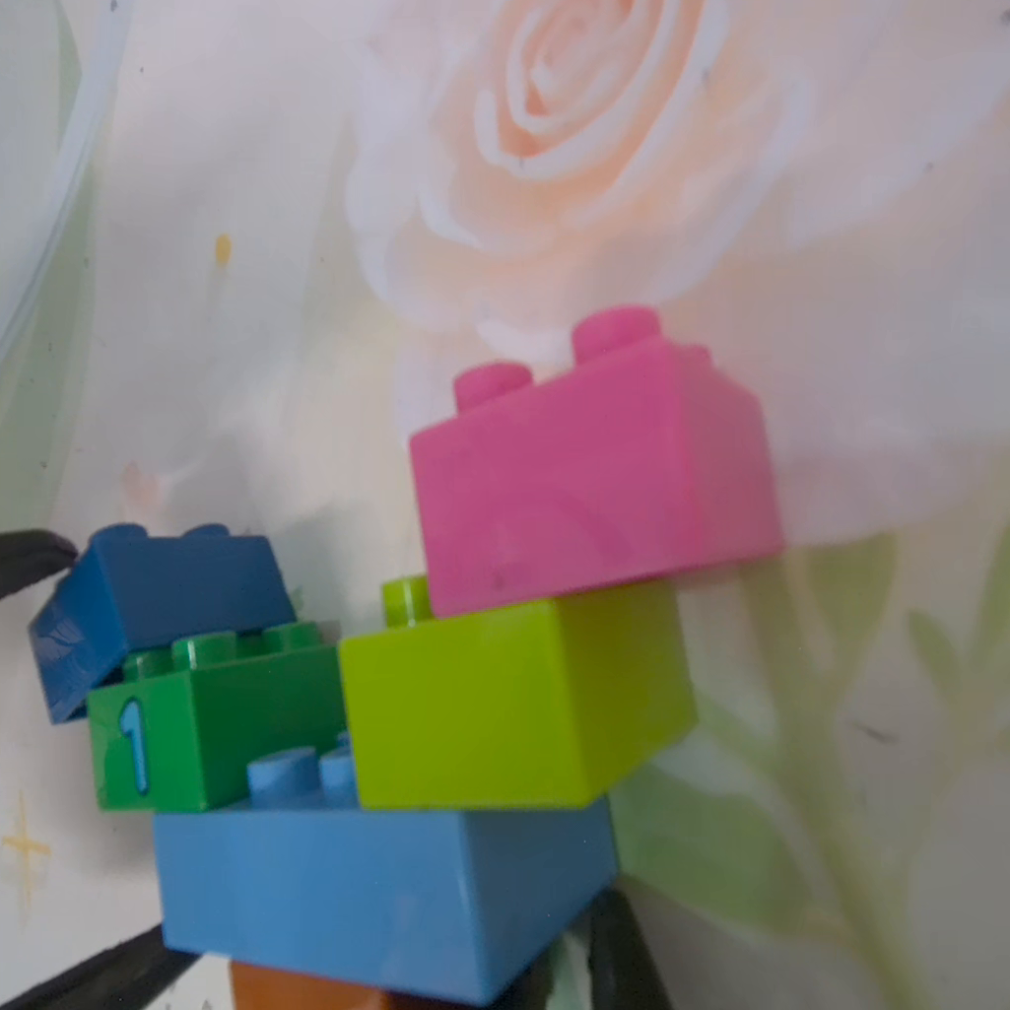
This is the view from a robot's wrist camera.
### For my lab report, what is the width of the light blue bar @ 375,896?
Just about 0.8 inches.

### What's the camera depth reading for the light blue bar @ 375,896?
Estimated at 3.1 inches.

